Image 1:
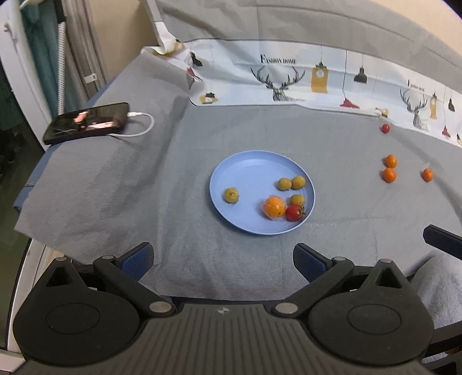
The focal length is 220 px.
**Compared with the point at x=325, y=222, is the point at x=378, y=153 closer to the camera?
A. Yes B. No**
B. No

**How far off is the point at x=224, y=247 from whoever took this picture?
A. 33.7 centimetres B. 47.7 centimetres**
A. 33.7 centimetres

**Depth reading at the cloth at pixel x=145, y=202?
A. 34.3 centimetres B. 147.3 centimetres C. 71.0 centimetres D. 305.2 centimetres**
A. 34.3 centimetres

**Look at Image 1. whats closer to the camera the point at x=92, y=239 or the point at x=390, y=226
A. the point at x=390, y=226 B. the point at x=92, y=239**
B. the point at x=92, y=239

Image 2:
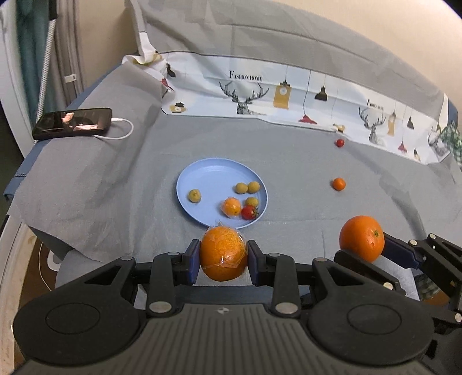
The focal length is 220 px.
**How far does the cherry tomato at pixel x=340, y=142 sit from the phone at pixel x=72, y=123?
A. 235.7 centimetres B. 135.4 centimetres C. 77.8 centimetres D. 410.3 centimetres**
C. 77.8 centimetres

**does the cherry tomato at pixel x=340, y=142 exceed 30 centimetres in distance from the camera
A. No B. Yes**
B. Yes

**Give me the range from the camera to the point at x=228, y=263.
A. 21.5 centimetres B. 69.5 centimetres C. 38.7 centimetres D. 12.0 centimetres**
D. 12.0 centimetres

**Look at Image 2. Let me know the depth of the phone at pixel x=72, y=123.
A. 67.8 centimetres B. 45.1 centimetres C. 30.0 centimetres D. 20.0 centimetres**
C. 30.0 centimetres

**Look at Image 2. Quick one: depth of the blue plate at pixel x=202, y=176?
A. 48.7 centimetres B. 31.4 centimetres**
A. 48.7 centimetres

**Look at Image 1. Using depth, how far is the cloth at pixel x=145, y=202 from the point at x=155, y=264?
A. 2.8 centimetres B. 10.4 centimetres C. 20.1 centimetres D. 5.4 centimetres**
B. 10.4 centimetres

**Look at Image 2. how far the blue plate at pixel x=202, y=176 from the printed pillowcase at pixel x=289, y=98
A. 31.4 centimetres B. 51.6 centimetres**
B. 51.6 centimetres

